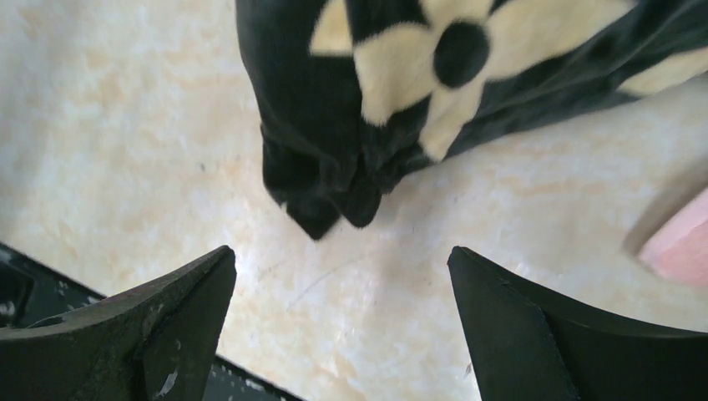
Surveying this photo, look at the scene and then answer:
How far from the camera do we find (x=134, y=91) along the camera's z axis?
0.40 metres

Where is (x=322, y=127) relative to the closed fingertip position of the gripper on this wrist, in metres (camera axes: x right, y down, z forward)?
(-0.015, -0.066, 0.067)

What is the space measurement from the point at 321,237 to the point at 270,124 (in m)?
0.13

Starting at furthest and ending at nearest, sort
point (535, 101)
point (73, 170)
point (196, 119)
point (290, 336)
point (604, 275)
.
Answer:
1. point (73, 170)
2. point (196, 119)
3. point (290, 336)
4. point (604, 275)
5. point (535, 101)

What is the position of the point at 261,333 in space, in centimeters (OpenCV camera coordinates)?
(-8.8, 12.4, 34.0)

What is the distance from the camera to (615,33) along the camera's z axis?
0.613 ft

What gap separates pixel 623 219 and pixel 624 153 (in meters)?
0.05

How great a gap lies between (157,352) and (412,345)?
257mm

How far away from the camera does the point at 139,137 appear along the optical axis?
39.3 centimetres

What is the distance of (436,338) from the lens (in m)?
0.30

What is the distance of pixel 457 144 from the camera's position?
0.26 m

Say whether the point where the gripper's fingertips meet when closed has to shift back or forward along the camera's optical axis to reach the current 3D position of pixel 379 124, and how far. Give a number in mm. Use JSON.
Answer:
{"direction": "forward", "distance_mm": 56}

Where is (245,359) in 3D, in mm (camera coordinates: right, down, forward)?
(-103, 149, 341)

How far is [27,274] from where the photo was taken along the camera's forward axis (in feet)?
1.33

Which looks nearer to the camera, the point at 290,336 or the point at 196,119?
the point at 290,336

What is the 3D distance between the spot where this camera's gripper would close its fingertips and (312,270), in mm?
194

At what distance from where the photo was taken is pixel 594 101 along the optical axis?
9.52 inches

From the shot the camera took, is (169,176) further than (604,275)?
Yes

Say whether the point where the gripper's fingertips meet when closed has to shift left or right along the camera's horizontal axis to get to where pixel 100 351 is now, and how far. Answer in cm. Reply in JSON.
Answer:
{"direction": "left", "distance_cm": 4.4}

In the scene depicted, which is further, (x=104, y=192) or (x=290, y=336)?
(x=104, y=192)

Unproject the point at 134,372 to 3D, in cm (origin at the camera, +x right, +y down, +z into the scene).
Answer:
(-4.8, 3.7, 7.9)

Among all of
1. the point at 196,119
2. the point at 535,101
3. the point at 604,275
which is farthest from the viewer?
the point at 196,119

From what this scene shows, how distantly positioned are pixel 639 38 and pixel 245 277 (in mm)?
344

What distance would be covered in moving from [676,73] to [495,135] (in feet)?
0.38

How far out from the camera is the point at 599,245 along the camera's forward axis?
11.18 inches

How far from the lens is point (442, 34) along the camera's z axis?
6.88 inches

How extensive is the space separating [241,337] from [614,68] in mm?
362
